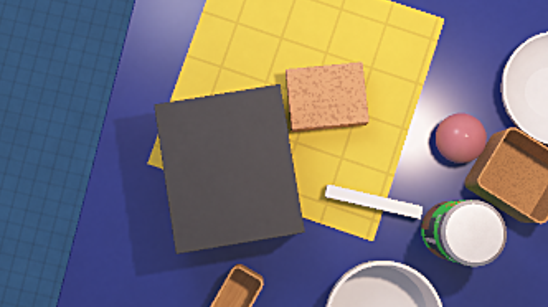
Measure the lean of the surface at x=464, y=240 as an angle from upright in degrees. about 90 degrees
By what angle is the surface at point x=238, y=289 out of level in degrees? about 0 degrees
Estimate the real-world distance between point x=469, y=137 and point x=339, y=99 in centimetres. about 14.9 centimeters
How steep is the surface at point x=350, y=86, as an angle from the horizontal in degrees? about 0 degrees
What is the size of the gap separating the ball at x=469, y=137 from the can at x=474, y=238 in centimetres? about 4.3 centimeters
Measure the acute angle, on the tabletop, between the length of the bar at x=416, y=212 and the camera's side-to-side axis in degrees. about 13 degrees
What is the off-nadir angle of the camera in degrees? about 4 degrees
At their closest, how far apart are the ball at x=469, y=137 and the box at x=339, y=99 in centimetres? about 7.7 centimeters
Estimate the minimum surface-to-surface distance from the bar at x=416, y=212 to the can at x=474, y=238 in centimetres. about 0.6 centimeters
